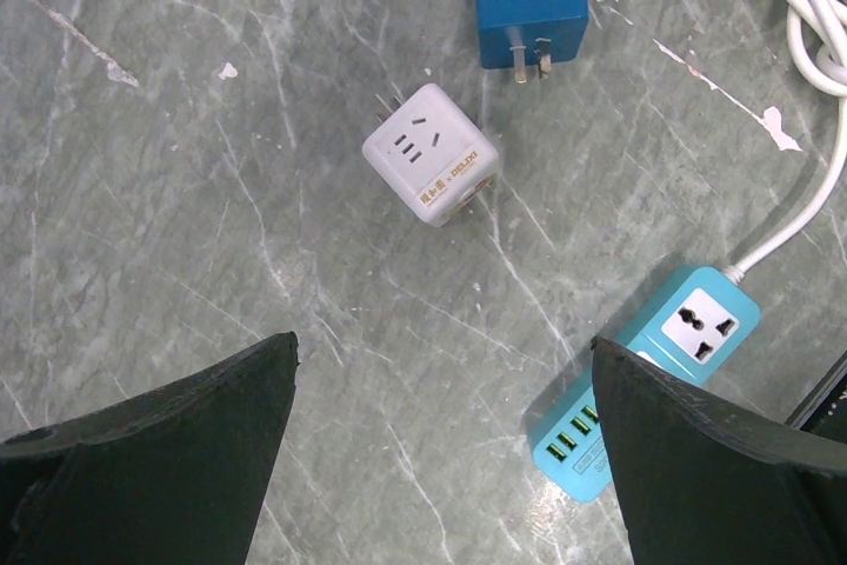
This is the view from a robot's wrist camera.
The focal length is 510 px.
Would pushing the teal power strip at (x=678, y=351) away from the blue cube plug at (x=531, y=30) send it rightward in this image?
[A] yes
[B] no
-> [A] yes
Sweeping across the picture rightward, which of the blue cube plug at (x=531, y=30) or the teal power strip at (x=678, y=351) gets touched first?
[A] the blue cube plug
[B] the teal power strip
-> [A] the blue cube plug
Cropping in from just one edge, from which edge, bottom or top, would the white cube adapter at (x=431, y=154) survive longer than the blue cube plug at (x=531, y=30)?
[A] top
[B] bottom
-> [A] top
